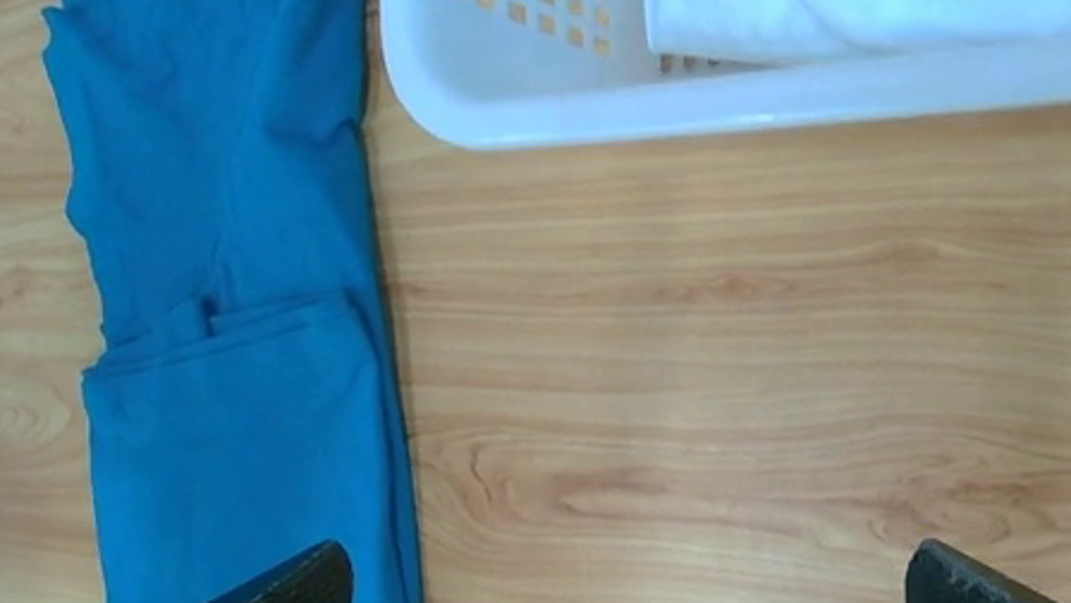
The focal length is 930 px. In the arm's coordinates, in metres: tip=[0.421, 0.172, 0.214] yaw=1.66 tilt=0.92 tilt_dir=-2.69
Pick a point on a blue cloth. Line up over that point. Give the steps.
Blue cloth: pixel (209, 27)
Spot straight below the gripper: (870, 490)
Gap right in the image ≈ -0.306 m
Gap up in the image ≈ 0.212 m
Image right, in the arm's axes = (cos(yaw), sin(yaw)) = (cos(1.66), sin(1.66)) = (-0.089, 0.996)
Image up, in the arm's axes = (-sin(yaw), cos(yaw)) = (-0.996, -0.089)
Move = gap right × image right + gap up × image up = -0.306 × (-0.089, 0.996) + 0.212 × (-0.996, -0.089) = (-0.184, -0.324) m
Target = tip + move = (0.421, 0.172) + (-0.184, -0.324) = (0.237, -0.152) m
Distance to move = √((-0.184)² + (-0.324)²) = 0.373 m
Lined up before the move (within 0.02 m)? 0.373 ≥ 0.02, so no
